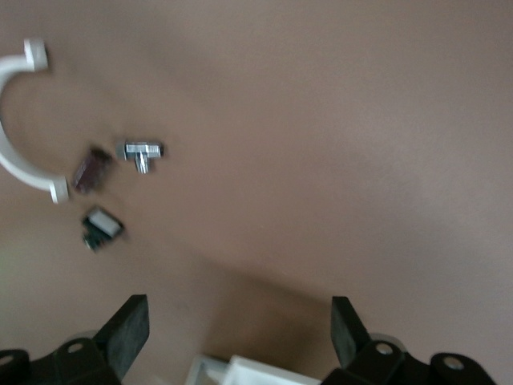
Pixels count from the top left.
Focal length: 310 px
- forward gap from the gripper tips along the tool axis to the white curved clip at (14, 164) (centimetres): 26.1
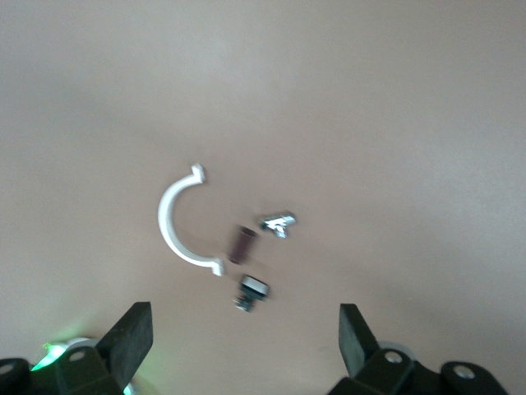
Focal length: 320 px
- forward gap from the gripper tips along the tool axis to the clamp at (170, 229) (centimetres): 41.7
